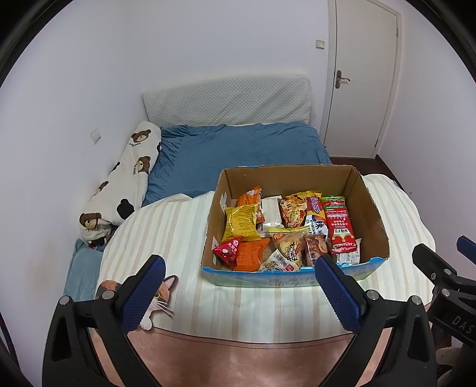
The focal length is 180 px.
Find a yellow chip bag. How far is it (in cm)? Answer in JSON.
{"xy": [240, 218], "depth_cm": 39.0}
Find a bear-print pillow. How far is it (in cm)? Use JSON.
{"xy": [119, 195], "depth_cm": 86.8}
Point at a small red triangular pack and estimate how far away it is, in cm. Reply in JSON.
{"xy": [227, 250], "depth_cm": 34.4}
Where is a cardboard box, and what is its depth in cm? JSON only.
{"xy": [283, 180], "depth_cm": 43.8}
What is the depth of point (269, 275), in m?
0.27
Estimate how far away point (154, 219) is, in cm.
46.8
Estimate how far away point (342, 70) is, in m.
1.14
